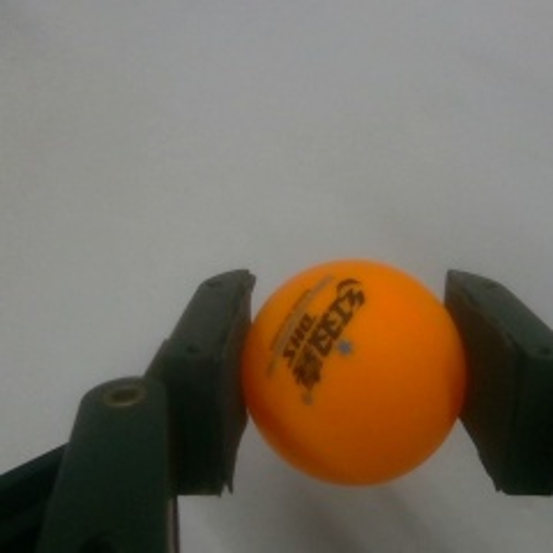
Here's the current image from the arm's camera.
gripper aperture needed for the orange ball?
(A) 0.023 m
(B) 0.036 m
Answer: (B)
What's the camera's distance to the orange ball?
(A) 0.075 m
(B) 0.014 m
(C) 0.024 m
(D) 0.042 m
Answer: (A)
